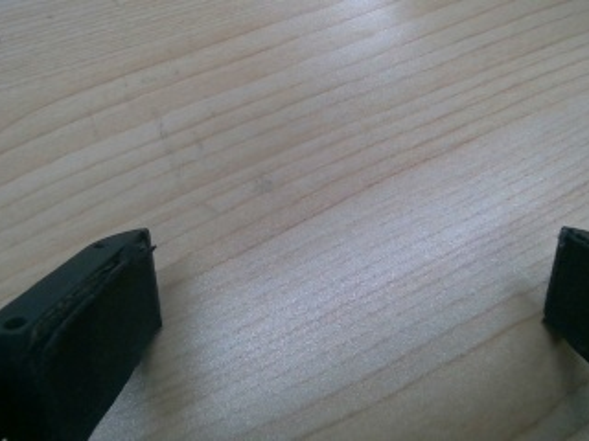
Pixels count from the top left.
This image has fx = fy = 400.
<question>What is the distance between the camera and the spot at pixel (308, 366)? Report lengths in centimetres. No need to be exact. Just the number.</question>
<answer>9</answer>
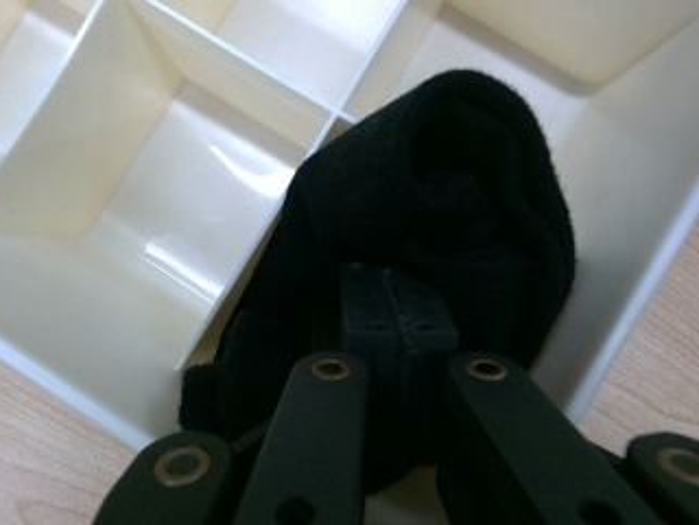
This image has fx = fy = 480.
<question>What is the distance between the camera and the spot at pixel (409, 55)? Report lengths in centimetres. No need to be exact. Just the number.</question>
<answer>15</answer>
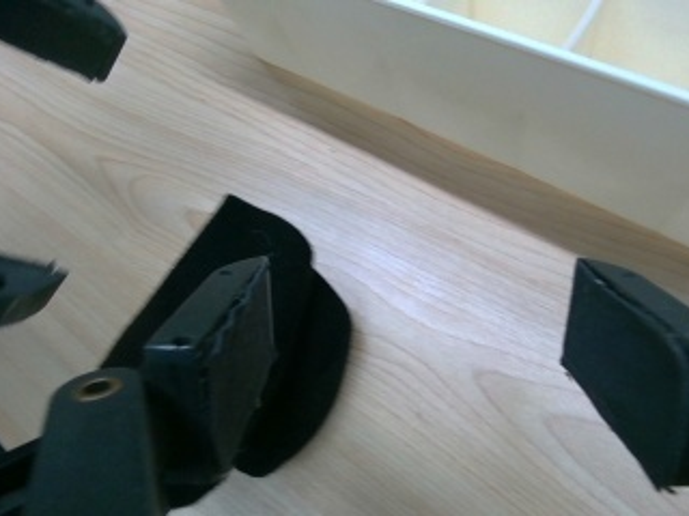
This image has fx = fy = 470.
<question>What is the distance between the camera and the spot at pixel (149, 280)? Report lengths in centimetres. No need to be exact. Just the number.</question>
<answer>23</answer>
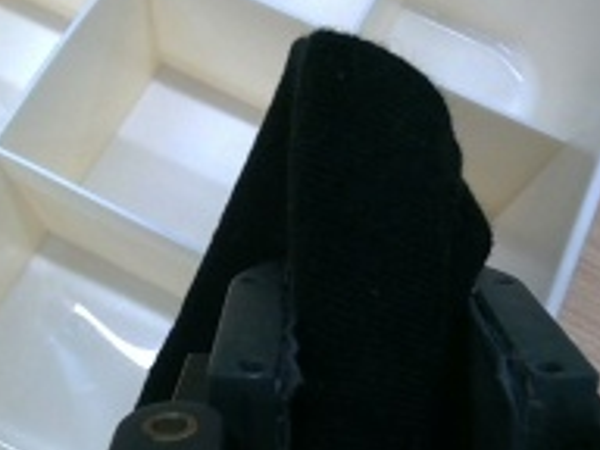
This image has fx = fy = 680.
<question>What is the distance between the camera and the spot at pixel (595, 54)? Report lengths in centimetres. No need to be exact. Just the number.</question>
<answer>19</answer>
